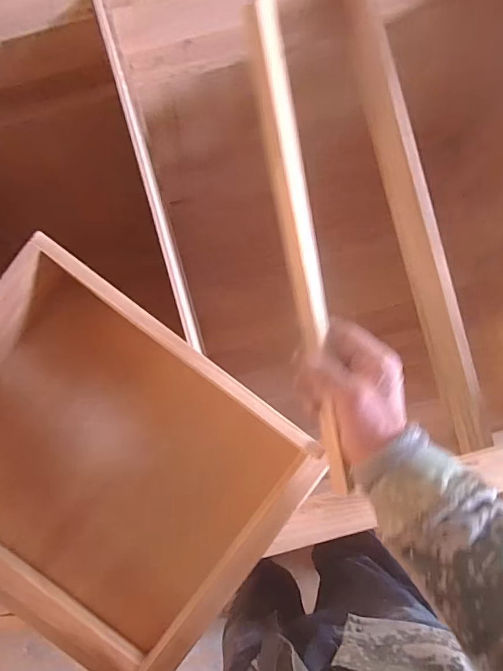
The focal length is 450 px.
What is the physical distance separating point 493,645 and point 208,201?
3.814 ft

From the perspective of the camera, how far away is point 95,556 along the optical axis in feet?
1.77

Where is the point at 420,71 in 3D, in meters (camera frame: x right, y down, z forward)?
(0.385, -0.568, 1.217)

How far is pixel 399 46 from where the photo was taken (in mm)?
1213

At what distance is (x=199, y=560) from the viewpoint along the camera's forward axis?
0.55m

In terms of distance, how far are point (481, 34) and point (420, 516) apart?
3.641ft

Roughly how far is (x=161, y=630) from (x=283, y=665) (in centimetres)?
16.5

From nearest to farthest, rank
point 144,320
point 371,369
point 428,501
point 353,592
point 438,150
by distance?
point 428,501
point 371,369
point 144,320
point 353,592
point 438,150

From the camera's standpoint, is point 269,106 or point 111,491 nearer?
point 269,106

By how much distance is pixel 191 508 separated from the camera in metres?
0.56

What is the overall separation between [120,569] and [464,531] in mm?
431

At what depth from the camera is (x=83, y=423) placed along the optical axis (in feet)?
1.87

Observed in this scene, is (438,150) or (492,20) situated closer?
(492,20)

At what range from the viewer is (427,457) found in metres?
0.35

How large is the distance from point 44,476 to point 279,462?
316 millimetres

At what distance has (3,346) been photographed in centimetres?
57.4

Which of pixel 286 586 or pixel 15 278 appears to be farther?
pixel 286 586

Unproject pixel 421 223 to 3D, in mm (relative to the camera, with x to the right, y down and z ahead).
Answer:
(265, -157, 771)

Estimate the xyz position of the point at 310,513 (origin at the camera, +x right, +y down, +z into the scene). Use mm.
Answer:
(83, 252, 588)

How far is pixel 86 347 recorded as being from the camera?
57.3 cm

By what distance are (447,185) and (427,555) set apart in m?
1.16

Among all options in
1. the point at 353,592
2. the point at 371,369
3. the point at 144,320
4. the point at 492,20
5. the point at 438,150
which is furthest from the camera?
the point at 438,150

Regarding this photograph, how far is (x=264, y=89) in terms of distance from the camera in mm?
412
